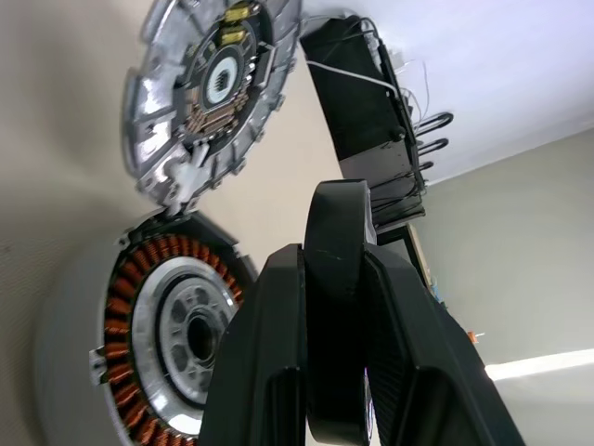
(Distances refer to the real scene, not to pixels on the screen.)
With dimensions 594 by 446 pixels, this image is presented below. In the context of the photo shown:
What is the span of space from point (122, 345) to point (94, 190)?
7.0 cm

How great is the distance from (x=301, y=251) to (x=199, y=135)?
0.210ft

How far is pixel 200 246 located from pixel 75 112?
2.89 inches

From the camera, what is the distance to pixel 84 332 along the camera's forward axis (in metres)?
0.097

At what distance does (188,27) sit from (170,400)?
0.356 feet

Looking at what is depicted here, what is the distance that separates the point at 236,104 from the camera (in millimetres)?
136

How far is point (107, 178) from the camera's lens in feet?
0.507

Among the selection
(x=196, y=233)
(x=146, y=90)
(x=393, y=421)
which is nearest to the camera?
(x=393, y=421)

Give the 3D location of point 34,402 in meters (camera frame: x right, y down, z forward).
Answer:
(-0.074, 0.050, 0.103)

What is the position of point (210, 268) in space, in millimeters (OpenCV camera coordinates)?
(-37, 18, 159)

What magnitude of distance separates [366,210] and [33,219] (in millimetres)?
106

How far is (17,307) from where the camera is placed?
4.18 inches

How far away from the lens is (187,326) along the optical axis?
135 millimetres

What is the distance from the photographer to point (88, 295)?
104 millimetres

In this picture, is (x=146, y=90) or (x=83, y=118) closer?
(x=146, y=90)

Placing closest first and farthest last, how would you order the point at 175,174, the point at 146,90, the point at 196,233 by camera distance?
1. the point at 146,90
2. the point at 175,174
3. the point at 196,233

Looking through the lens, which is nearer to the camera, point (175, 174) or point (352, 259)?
point (352, 259)

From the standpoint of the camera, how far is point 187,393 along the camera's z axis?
0.407 feet

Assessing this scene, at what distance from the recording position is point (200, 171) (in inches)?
5.44

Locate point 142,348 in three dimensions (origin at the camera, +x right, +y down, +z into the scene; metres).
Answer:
(-0.047, 0.038, 0.112)

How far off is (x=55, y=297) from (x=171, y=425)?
53mm

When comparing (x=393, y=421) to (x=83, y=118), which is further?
(x=83, y=118)

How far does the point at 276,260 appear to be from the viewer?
82mm
